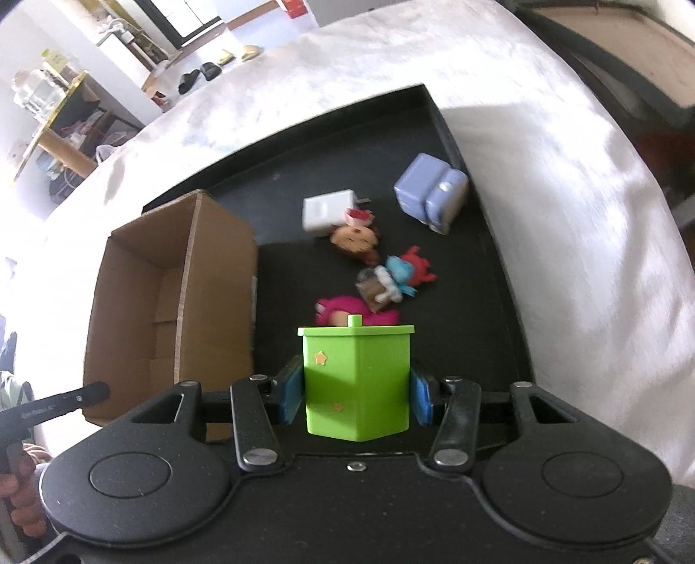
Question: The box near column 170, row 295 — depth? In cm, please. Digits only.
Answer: 33.7

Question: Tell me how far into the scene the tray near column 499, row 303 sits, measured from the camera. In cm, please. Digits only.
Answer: 23.6

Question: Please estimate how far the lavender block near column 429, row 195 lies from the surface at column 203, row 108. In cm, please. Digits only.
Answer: 54.8

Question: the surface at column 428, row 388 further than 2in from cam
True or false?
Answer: True

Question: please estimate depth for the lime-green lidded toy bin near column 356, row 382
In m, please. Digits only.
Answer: 0.112

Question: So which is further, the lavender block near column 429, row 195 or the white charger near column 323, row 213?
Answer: white charger

